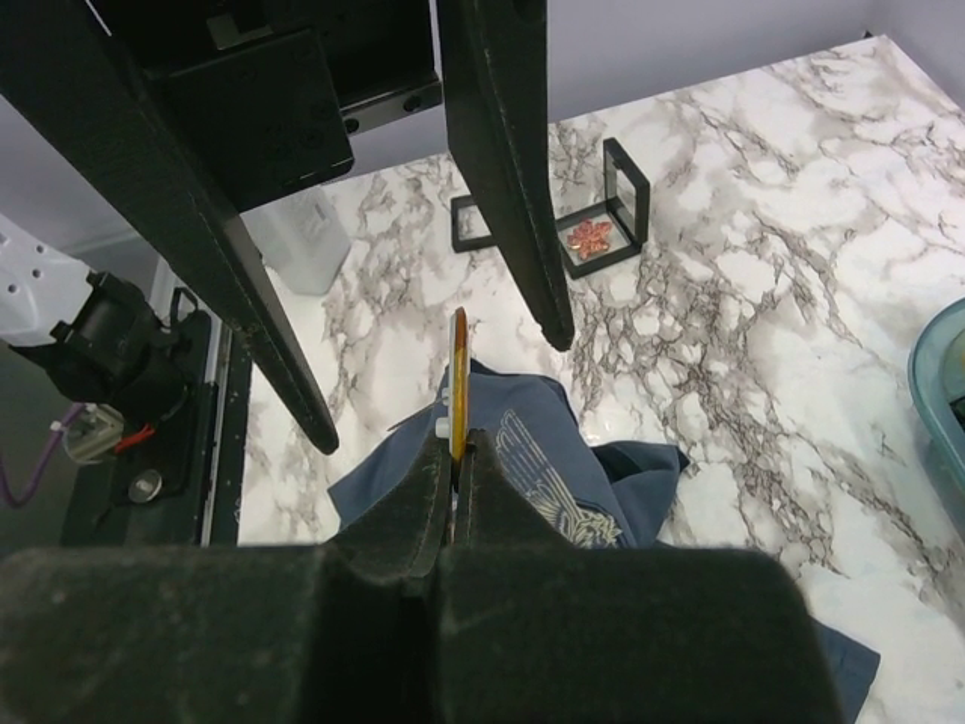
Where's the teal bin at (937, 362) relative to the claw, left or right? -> right
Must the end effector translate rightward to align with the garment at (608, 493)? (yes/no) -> yes
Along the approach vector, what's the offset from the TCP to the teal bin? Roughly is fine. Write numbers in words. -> one hundred forty-one millimetres
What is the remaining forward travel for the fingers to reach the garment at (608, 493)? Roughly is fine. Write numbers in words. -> seventy-seven millimetres
